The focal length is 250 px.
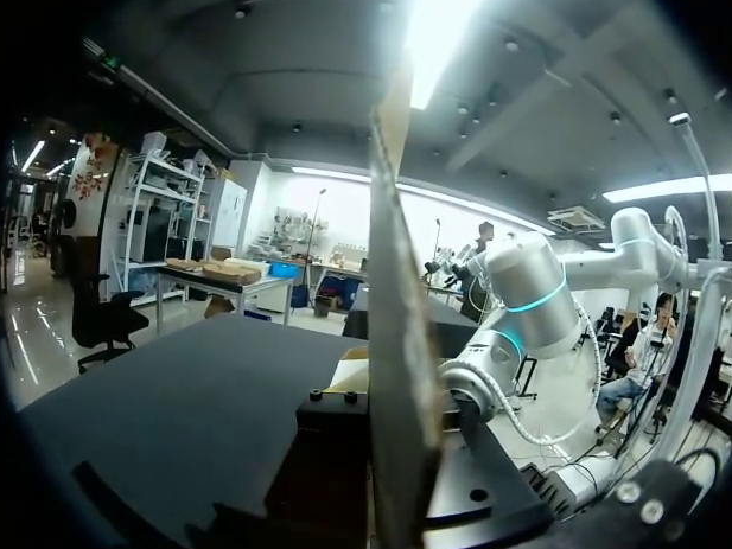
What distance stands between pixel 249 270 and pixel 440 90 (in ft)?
9.966

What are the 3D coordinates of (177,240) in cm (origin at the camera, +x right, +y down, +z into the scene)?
(-246.4, -46.4, 255.0)

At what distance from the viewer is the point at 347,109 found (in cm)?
331.2

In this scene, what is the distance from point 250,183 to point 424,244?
3.599 metres

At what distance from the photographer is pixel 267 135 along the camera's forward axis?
4.162 meters

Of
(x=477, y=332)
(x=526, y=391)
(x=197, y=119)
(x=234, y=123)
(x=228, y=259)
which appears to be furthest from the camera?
(x=234, y=123)

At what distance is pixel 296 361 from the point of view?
1.707 feet

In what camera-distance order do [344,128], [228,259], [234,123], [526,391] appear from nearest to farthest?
[228,259]
[526,391]
[234,123]
[344,128]

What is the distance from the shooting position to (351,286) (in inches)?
166.00

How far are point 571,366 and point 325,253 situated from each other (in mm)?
4818

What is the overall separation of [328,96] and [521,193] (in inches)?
166.89

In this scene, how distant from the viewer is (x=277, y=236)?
471.4cm

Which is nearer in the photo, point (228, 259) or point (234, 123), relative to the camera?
point (228, 259)

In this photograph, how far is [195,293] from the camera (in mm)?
3147

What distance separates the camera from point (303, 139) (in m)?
4.217

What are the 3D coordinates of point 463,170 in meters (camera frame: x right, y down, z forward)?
(1.892, -2.076, 4.348)

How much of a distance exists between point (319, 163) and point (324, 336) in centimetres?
427.2

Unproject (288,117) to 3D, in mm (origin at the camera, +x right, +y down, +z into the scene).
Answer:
(-1412, -2815, 3693)

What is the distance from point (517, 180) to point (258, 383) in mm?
5599

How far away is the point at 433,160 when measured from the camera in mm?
4321

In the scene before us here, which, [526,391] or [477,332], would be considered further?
[526,391]

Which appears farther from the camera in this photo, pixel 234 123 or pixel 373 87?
pixel 234 123

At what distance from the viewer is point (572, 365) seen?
2.687 m
